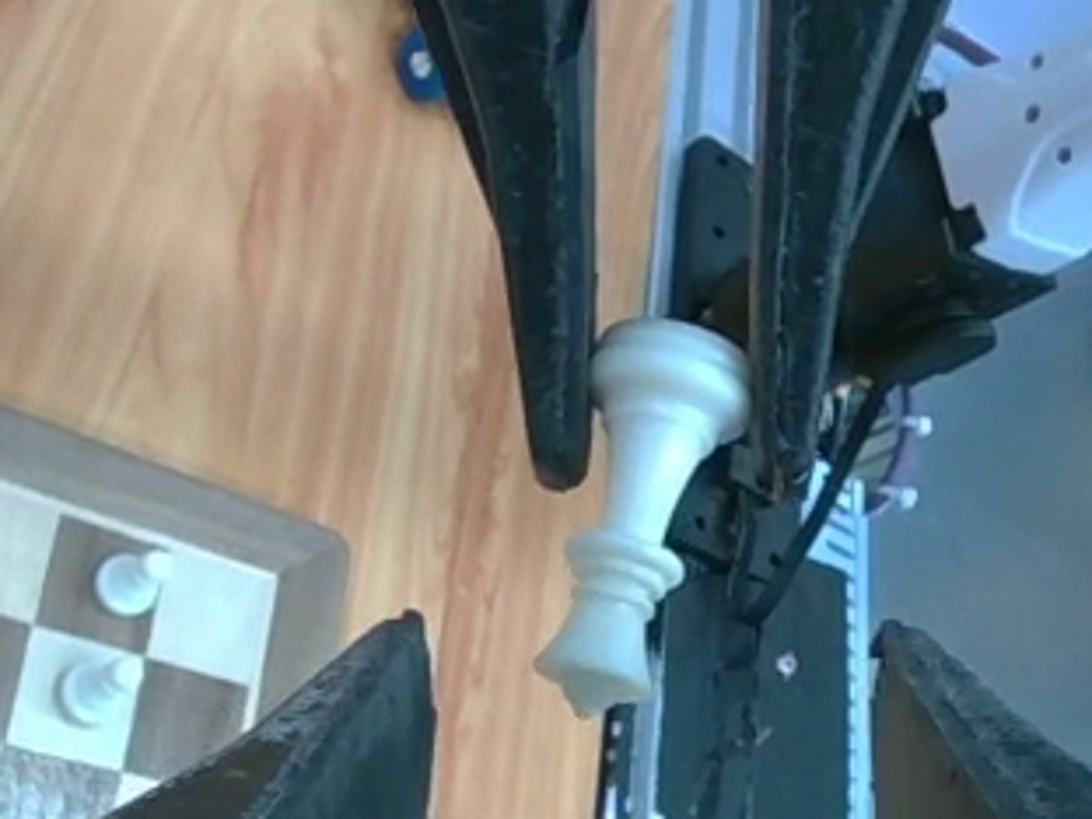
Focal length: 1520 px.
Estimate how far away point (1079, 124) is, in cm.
47.5
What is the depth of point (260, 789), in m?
0.097
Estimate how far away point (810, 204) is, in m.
0.152
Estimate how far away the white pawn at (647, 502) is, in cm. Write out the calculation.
Real span ≈ 4.0 cm
Endpoints: (610, 706), (681, 324)
Span in pixels = √((681 - 610)² + (706 - 324)²) = 389 px
Distance from the camera = focal length × real span / span in pixels = 1520 × 4.0 / 389 = 15.6 cm
